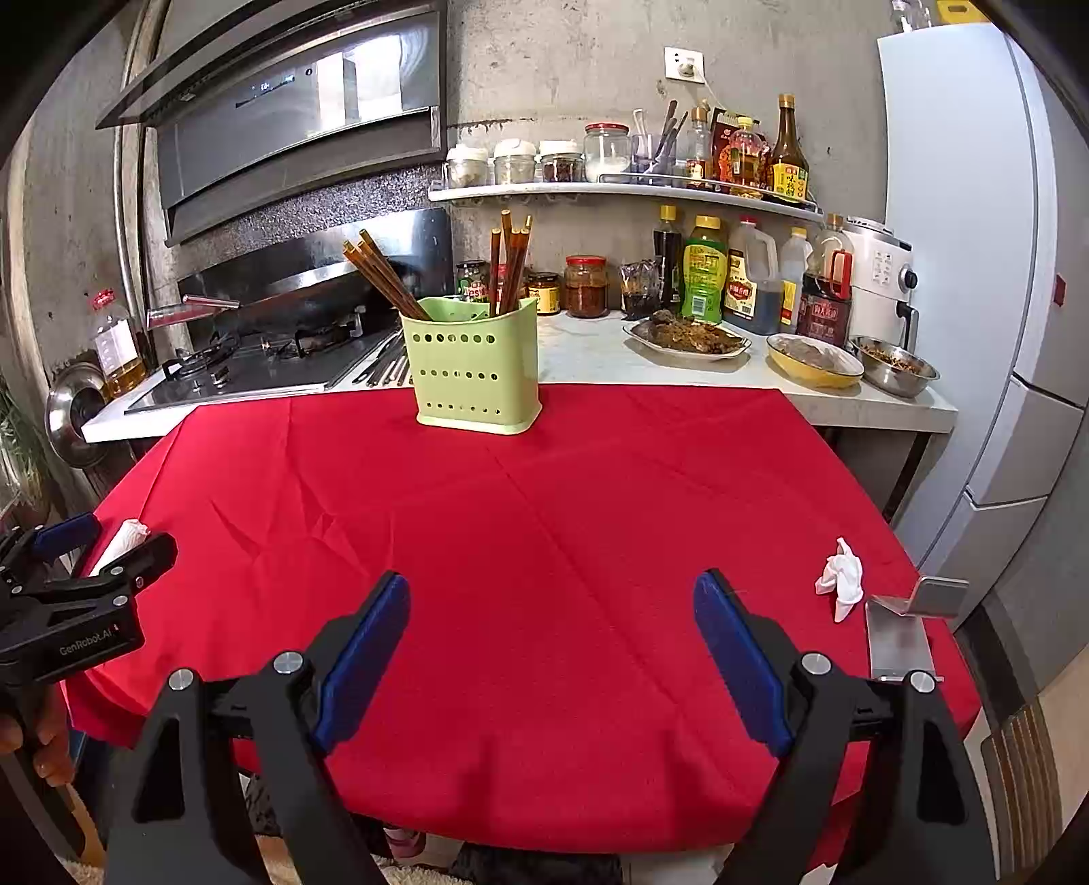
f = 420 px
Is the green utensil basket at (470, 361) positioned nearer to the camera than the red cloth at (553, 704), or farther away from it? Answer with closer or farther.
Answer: farther
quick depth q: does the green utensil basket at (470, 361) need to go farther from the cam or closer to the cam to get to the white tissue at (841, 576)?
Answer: closer
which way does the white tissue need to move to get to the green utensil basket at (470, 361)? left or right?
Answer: left
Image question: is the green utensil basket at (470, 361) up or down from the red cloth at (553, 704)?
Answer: up
